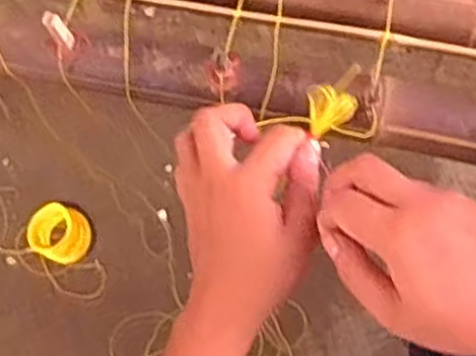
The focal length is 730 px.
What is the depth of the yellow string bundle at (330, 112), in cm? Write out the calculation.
Edges: (322, 85), (322, 139)
True span: about 3.8 cm
Span in the image = 139 - 85 = 54 px
Distance = focal length * true span / span in the image = 730 * 3.8 / 54 = 51.4 cm
